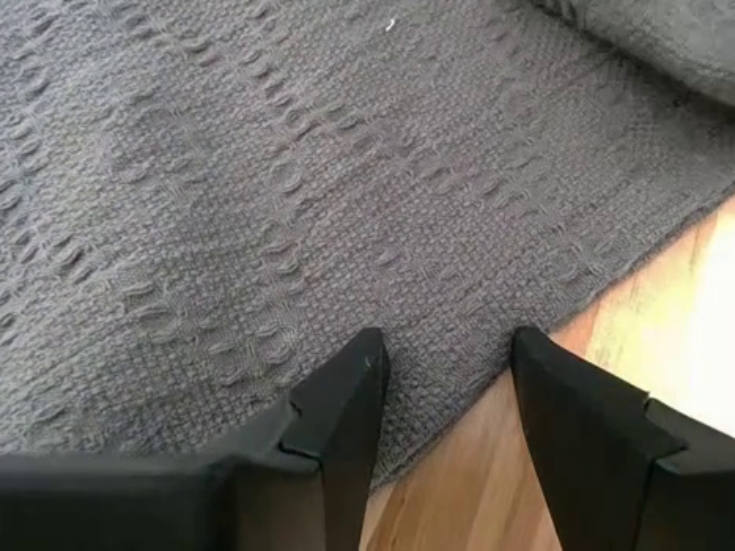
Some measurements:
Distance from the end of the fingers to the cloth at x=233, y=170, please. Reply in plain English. The distance separating the cloth at x=233, y=170 from the fingertips is 6.6 centimetres.
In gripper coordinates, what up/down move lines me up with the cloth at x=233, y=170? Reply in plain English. The gripper's vertical error to the cloth at x=233, y=170, expressed in its own frame, is 3.7 centimetres up.
